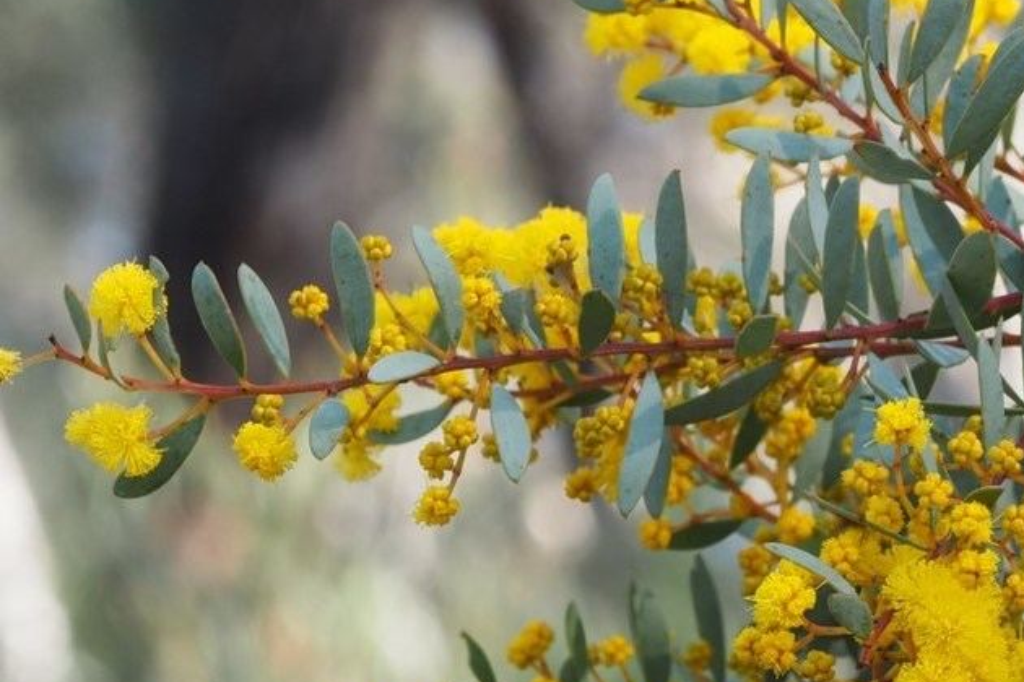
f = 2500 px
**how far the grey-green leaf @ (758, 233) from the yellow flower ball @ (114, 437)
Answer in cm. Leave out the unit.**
7.3

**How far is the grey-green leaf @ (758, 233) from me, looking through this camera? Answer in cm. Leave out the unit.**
27.7

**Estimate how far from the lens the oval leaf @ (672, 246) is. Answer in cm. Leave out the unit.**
27.5

